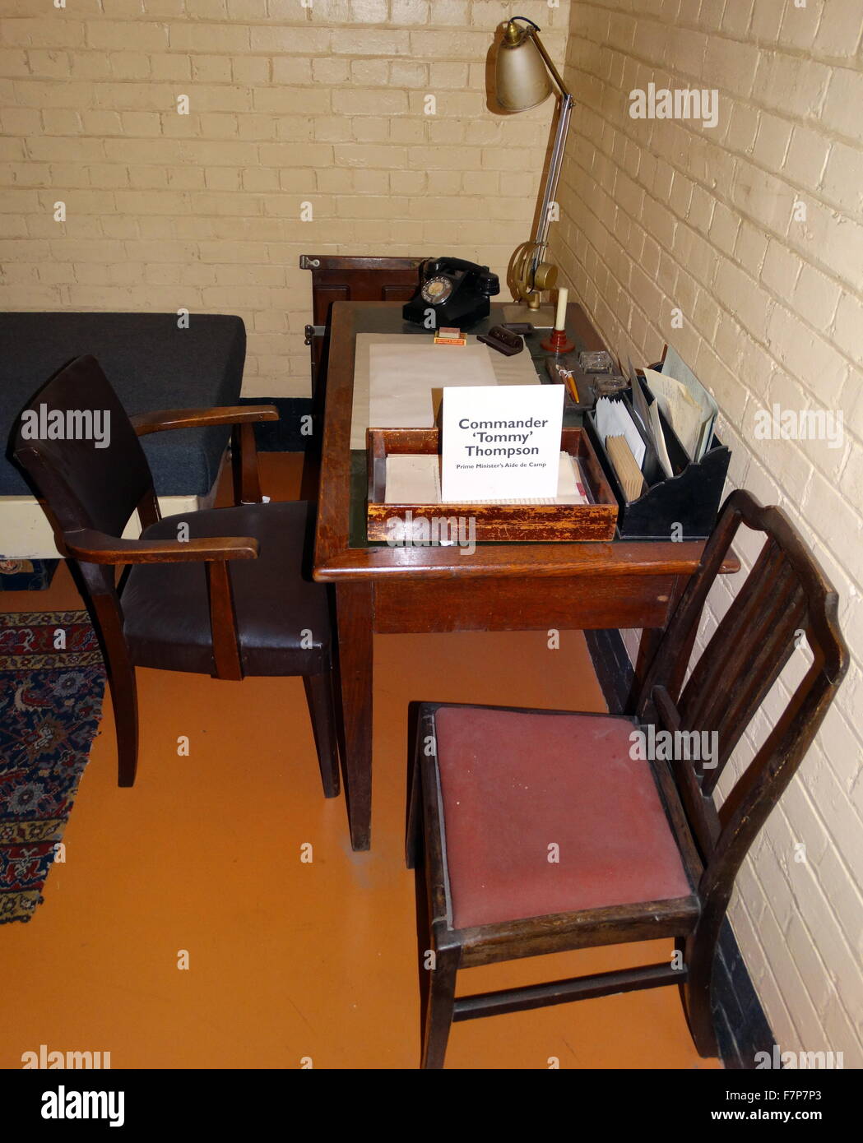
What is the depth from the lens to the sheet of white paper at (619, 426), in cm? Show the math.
Opposite edges: (601, 398), (639, 468)
True size across the line of sight ~ 15.1 cm
Size in pixels = sqrt((639 - 601)**2 + (468 - 398)**2) = 80 px
Focal length ~ 830 px
Distance from the camera = focal length * true size / size in pixels = 830 * 15.1 / 80 = 156.7 cm
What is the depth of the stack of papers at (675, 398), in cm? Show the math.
Opposite edges: (644, 367), (700, 459)
True size across the line of sight ~ 19.3 cm
Size in pixels = sqrt((700 - 644)**2 + (459 - 367)**2) = 108 px
Distance from the camera = focal length * true size / size in pixels = 830 * 19.3 / 108 = 148.3 cm
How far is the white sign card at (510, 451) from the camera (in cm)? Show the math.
Opposite edges: (440, 444), (561, 444)
True size across the line of sight ~ 20.3 cm
Size in pixels = 561 - 440 = 121 px
Distance from the camera = focal length * true size / size in pixels = 830 * 20.3 / 121 = 139.2 cm
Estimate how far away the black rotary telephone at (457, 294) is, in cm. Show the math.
Opposite edges: (411, 296), (497, 295)
True size across the line of sight ~ 24.5 cm
Size in pixels = sqrt((497 - 411)**2 + (296 - 295)**2) = 86 px
Distance from the camera = focal length * true size / size in pixels = 830 * 24.5 / 86 = 236.5 cm
